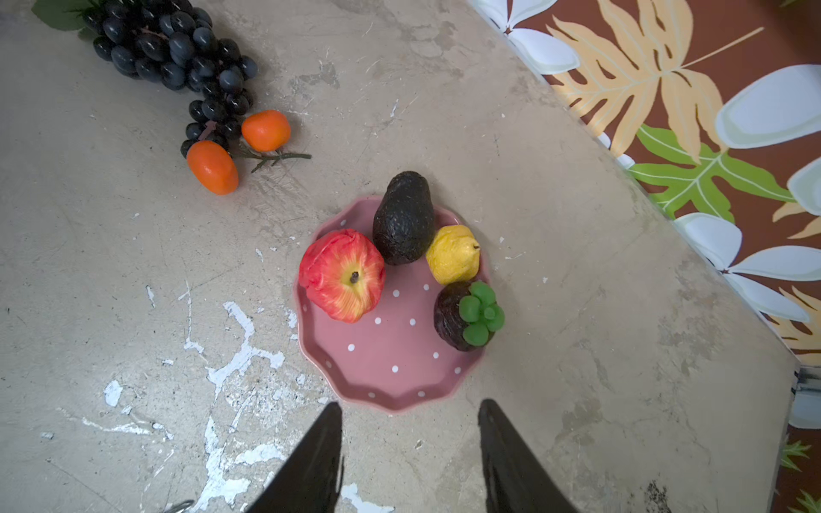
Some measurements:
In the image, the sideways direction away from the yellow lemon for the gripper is left.
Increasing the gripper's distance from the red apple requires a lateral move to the right.
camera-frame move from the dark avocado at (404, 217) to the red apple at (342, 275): 45mm left, 44mm down and 34mm back
